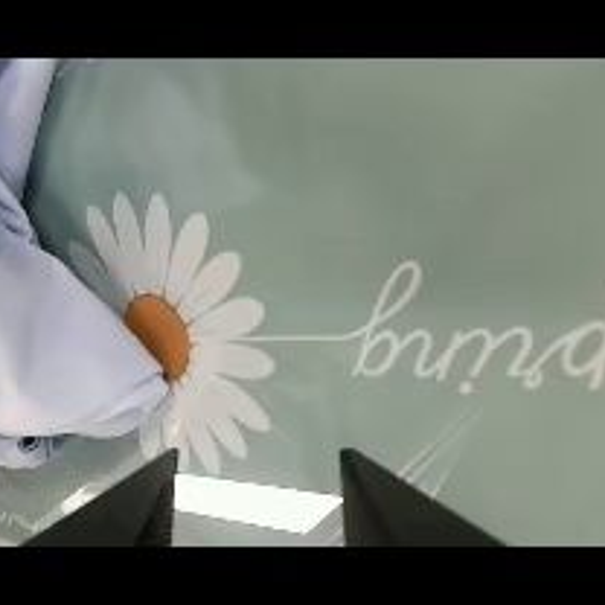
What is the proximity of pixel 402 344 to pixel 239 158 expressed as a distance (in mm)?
87

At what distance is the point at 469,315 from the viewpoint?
20.6cm

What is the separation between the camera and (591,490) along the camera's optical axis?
19.9cm

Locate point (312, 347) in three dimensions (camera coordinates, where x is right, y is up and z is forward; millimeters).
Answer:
(4, -16, 242)

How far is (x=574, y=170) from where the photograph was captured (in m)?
0.18

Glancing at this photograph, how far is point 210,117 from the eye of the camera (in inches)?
9.45

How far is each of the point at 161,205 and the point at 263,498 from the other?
0.13 metres

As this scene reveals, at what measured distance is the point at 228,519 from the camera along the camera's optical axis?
0.967ft

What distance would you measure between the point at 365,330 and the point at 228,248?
0.204ft

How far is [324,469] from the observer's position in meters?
0.26

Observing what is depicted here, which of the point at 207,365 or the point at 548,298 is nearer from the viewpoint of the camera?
the point at 548,298

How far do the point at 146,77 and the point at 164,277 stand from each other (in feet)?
0.26

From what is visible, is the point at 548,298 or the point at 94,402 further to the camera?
the point at 94,402

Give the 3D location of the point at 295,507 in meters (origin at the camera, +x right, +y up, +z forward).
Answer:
(-0.003, -0.084, 0.269)

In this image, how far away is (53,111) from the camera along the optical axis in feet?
0.93

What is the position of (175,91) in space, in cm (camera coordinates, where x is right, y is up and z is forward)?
(-4.6, 7.7, 24.6)

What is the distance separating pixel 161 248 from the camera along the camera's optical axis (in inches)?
10.70

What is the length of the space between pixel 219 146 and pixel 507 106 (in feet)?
0.33

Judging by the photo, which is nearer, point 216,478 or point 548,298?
point 548,298

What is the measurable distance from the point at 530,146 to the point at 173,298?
0.15 meters

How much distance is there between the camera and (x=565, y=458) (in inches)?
7.91
